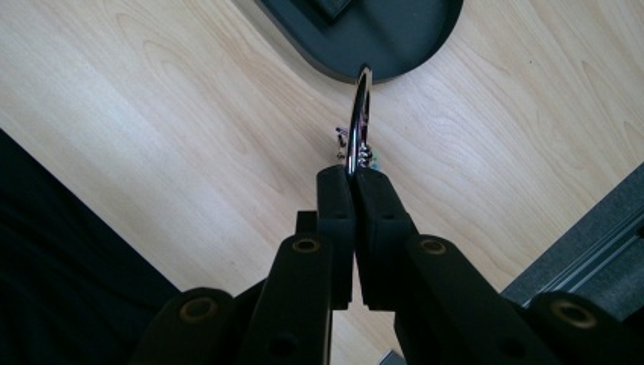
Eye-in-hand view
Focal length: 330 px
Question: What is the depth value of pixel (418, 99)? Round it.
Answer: 30 centimetres

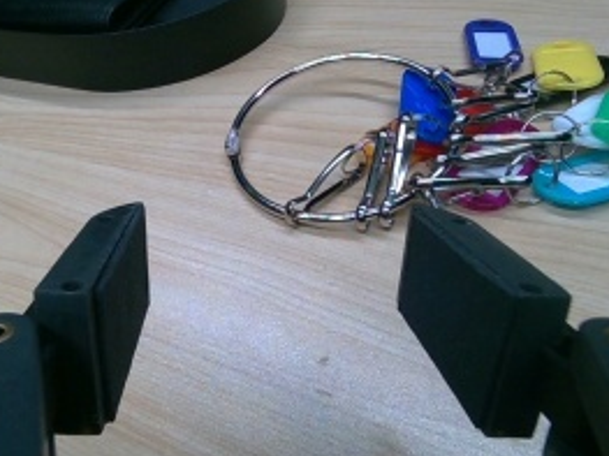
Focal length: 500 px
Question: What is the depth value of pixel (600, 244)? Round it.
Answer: 16 centimetres

